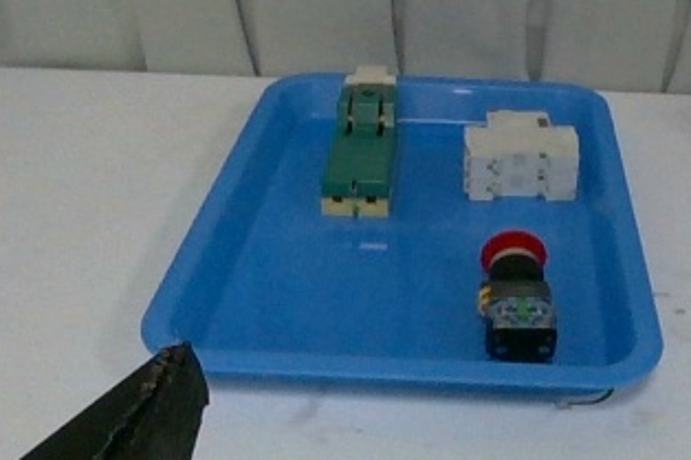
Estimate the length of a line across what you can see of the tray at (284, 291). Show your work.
Real size ≈ 26.2 cm
Opposite edges: (196, 219), (639, 245)
Size in the image = √((639 - 196)² + (245 - 219)²) = 444 px
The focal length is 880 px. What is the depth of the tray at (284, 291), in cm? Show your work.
Distance from the camera = focal length × real size / size in the image = 880 × 26.2 / 444 = 51.9 cm
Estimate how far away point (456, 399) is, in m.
0.447
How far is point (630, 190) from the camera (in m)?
0.620
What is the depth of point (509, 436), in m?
0.427
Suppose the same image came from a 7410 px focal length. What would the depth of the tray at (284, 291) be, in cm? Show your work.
Distance from the camera = focal length × real size / size in the image = 7410 × 26.2 / 444 = 437.3 cm
